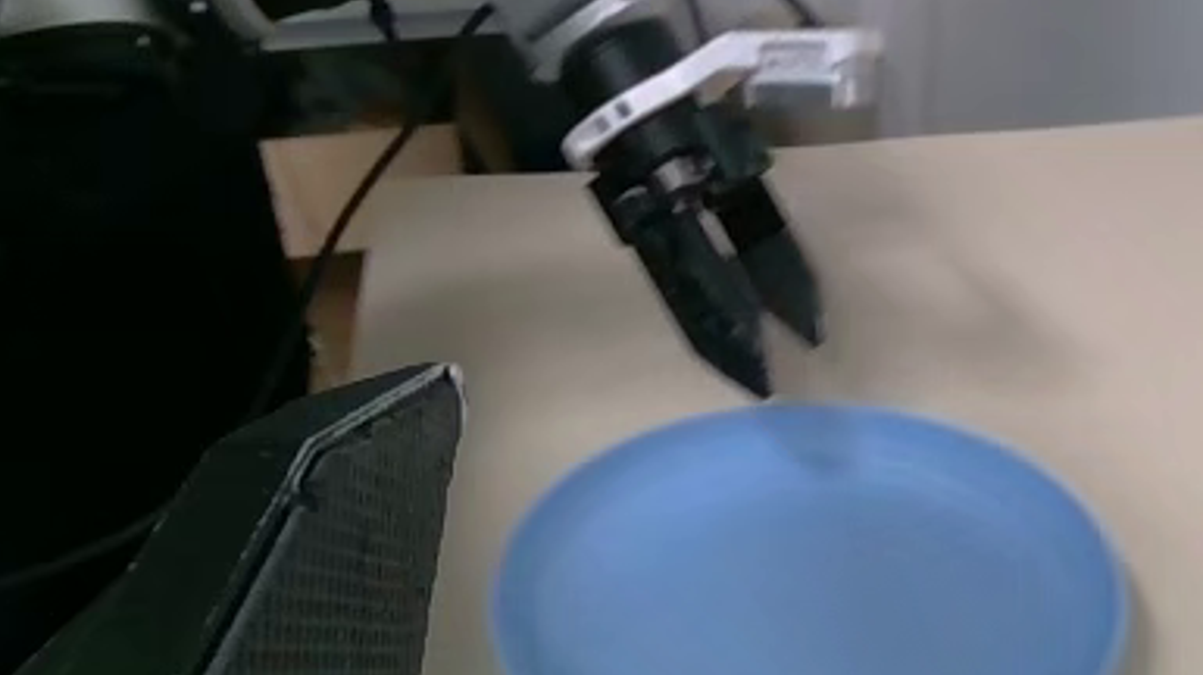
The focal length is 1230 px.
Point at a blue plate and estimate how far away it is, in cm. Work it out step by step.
Position in the image: (788, 617)
Edges: (495, 620), (1129, 620)
Apparent span = 1129 − 495 = 634 px
Physical span ≈ 17.8 cm
Depth = focal length × physical span / apparent span = 1230 × 17.8 / 634 = 34.5 cm
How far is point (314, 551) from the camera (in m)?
0.07
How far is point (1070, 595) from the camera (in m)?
0.36
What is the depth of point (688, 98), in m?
0.42
